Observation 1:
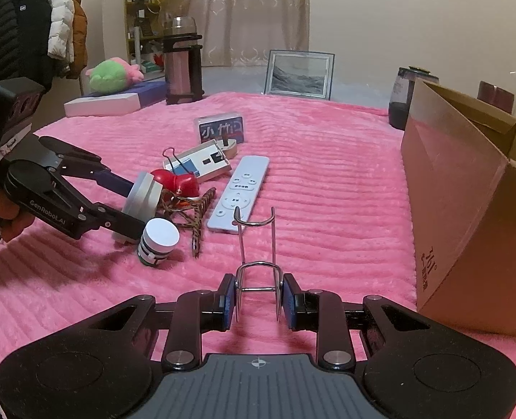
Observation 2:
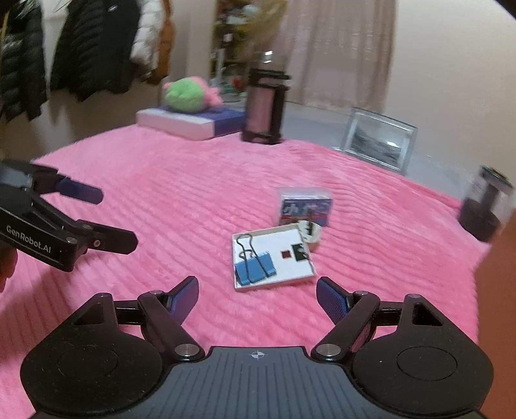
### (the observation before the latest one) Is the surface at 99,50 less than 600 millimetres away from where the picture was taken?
No

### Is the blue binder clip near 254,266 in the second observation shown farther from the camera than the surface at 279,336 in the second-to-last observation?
Yes

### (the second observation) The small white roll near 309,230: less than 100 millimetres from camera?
No

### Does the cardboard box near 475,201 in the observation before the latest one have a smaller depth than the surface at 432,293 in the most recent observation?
Yes

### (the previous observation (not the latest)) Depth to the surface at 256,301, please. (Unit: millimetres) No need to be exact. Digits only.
191

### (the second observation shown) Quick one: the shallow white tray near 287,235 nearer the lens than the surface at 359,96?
Yes

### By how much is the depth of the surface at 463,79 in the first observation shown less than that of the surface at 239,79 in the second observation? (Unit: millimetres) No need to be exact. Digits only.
1039

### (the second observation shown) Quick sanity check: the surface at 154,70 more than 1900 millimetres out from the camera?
No

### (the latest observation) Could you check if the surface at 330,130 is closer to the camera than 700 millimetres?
No

